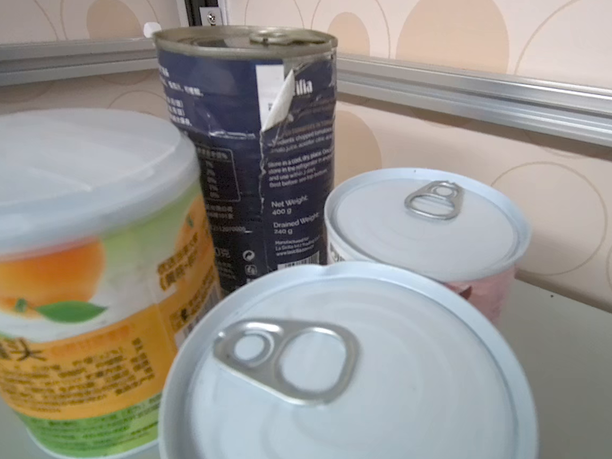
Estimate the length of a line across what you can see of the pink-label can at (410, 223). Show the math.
Physical size: about 7.3 cm
Edges: (331, 193), (517, 264)
Apparent size = sqrt((517 - 331)^2 + (264 - 193)^2) = 199 px
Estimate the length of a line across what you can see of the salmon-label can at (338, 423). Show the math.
Physical size: about 7.0 cm
Edges: (159, 423), (536, 423)
Apparent size = 536 - 159 = 377 px
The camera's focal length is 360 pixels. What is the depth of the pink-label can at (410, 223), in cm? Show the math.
Depth = focal length * physical size / apparent size = 360 * 7.3 / 199 = 13.2 cm
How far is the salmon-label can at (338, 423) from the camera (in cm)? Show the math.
Depth = focal length * physical size / apparent size = 360 * 7.0 / 377 = 6.7 cm
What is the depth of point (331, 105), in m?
0.151
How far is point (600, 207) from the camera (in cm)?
29.1
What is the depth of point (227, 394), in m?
0.073
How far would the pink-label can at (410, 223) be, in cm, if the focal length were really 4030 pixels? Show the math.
Depth = focal length * physical size / apparent size = 4030 * 7.3 / 199 = 147.8 cm
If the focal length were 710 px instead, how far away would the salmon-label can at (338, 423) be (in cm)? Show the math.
Depth = focal length * physical size / apparent size = 710 * 7.0 / 377 = 13.2 cm
